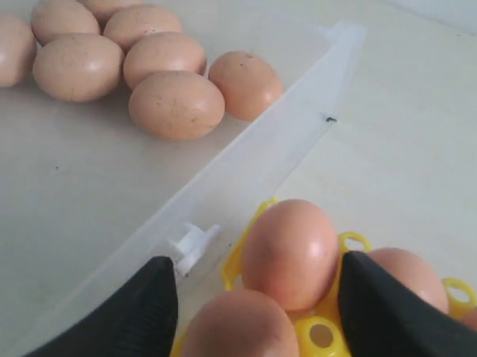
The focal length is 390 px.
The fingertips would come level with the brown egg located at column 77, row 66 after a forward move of 6 inches.
